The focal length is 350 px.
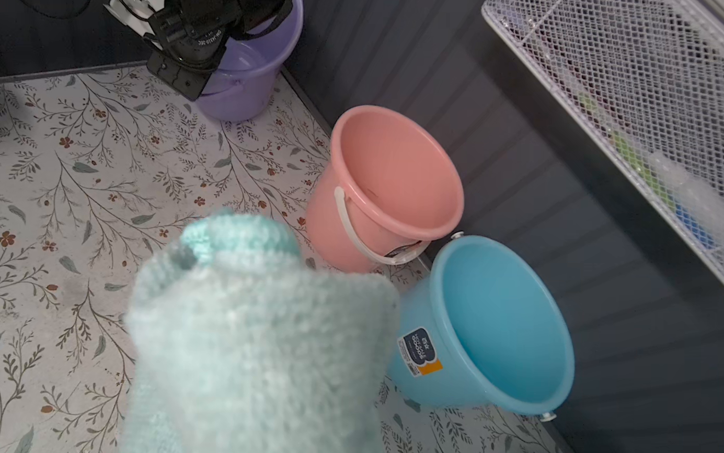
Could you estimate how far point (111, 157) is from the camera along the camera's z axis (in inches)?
19.35

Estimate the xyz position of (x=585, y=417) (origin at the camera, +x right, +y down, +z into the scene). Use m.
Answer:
(0.381, 0.314, 0.672)

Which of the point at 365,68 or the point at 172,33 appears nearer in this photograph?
the point at 172,33

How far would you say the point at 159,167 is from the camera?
52.7cm

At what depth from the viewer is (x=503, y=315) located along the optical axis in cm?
57.4

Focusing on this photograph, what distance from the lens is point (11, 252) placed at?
1.193 feet

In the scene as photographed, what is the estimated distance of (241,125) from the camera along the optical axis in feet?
2.162

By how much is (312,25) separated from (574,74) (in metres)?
0.532

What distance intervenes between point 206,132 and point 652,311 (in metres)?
0.732

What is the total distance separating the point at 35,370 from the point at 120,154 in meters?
0.310

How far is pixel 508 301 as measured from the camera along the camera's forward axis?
1.870 feet

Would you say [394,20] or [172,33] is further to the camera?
[394,20]

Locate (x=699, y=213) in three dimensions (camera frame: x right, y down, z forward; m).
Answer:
(0.323, -0.009, 0.412)

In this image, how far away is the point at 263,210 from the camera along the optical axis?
0.589 metres

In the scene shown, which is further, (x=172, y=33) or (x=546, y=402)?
(x=546, y=402)

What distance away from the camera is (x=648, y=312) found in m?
0.565

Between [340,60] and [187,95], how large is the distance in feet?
1.464

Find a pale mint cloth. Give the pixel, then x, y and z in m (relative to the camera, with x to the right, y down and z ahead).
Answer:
(260, 369), at (-0.016, 0.020, 0.050)
